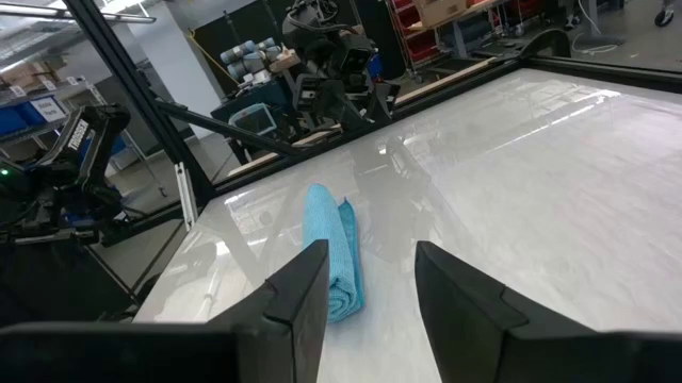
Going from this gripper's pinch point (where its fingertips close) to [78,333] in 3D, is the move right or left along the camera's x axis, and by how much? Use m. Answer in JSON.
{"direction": "left", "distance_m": 0.037}

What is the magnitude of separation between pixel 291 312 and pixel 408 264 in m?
0.29

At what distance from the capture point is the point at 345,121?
68.2 centimetres

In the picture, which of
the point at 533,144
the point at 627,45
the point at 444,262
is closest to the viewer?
the point at 444,262

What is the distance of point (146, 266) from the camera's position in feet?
8.87

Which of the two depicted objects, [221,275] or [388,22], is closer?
[221,275]

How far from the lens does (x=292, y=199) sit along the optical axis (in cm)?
58.8

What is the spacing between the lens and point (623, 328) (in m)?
0.21

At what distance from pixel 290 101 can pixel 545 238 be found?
233.3 cm

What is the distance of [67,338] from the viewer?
0.04m

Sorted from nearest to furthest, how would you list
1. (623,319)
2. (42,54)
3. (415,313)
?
(623,319), (415,313), (42,54)

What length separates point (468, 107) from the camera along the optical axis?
61.7cm

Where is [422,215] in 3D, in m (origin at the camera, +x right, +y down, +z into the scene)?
(0.093, 0.026, 0.397)

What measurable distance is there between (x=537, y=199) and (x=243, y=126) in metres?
2.27

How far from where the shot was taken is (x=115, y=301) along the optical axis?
2.16 metres

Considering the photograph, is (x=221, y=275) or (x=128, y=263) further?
(x=128, y=263)

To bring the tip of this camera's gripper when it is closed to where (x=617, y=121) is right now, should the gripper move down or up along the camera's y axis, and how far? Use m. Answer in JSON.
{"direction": "up", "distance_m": 0.101}

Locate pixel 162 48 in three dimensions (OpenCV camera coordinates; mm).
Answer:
(-2184, -1771, 4193)

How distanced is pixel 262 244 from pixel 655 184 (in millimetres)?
438

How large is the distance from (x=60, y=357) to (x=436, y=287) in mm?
74

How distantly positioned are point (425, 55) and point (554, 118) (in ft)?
10.95

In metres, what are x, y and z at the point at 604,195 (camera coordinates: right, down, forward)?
(0.235, 0.002, 0.306)

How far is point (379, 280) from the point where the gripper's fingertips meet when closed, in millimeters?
237

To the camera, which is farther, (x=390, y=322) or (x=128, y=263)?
(x=128, y=263)

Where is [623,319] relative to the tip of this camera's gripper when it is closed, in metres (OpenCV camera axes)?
(0.164, 0.060, 0.102)

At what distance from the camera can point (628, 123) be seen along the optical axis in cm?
38.1

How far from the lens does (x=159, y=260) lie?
283.3 cm
